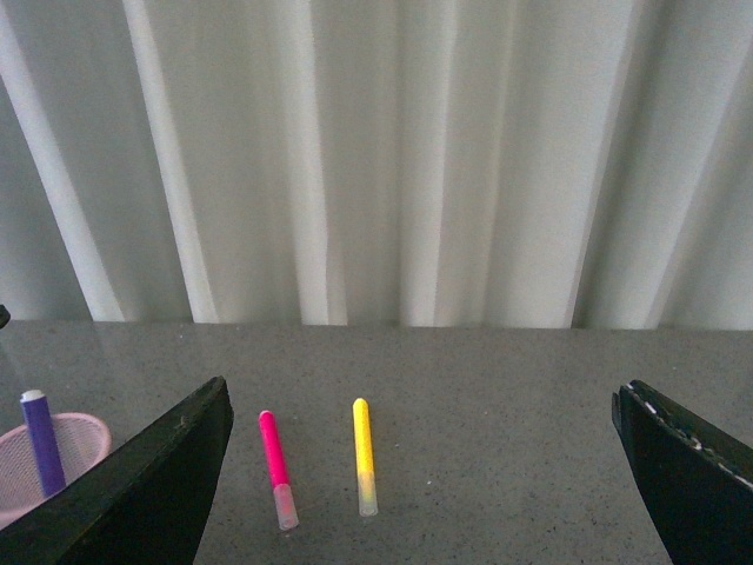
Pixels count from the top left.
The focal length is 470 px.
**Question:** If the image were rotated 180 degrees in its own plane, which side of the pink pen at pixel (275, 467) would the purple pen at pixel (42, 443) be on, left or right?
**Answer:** right

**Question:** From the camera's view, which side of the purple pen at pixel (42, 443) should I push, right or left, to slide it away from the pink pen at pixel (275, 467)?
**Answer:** right

